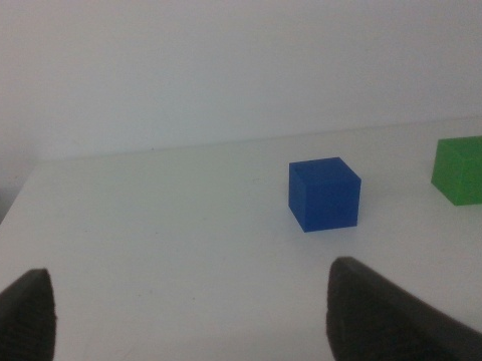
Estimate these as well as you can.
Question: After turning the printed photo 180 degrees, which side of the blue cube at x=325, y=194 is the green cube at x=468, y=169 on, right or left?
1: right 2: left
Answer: 2

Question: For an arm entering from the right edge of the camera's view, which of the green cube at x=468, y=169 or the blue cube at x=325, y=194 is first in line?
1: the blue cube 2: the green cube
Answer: 2

